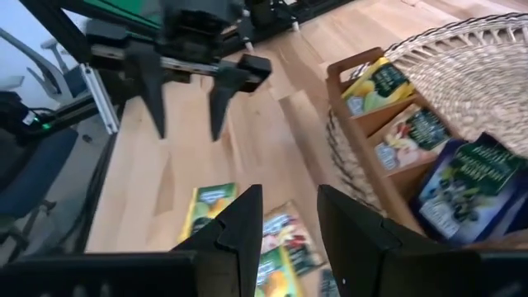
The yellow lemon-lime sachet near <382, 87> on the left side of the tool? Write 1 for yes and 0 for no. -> 0
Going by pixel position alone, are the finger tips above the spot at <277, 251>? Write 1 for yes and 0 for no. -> 1.
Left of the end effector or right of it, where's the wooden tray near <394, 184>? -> Right, as far as I can tell.
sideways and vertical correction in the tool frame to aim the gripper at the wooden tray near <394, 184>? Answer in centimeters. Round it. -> It's 10 cm right and 5 cm down in the gripper's frame.
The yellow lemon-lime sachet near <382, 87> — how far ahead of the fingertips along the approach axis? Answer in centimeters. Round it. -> About 21 cm, forward only.
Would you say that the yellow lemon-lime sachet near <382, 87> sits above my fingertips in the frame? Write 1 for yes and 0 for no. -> 1.
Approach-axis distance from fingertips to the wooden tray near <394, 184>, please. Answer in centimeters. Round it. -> 11 cm forward.
